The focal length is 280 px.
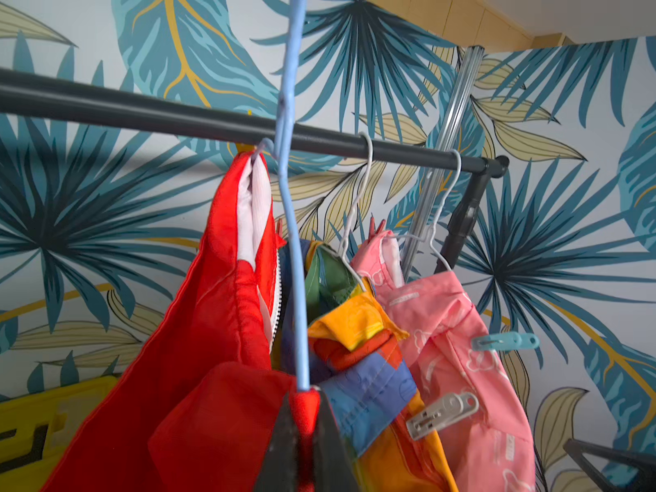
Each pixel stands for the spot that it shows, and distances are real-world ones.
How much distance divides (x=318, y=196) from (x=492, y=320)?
0.55 meters

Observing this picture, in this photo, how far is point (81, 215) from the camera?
0.43 m

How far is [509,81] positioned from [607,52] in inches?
6.56

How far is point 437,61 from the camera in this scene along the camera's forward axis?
28.57 inches

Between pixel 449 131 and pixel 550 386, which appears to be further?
pixel 449 131

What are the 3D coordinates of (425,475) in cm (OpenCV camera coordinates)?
(8.1, 18.2, 24.2)

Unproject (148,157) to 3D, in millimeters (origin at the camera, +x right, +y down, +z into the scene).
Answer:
(-314, -145, 453)

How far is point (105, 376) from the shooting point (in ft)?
1.76

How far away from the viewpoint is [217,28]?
0.44 metres

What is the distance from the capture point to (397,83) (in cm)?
69.0

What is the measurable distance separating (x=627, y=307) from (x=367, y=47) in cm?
70.1

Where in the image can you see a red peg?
[305, 415]

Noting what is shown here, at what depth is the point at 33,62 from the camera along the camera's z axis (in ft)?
1.09

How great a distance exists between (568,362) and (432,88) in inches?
26.76

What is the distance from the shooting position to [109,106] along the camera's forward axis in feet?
0.46

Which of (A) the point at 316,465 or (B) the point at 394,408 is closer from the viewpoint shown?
(A) the point at 316,465

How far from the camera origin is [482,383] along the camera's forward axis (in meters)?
0.28

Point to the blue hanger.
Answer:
(293, 255)

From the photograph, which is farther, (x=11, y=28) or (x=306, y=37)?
(x=306, y=37)
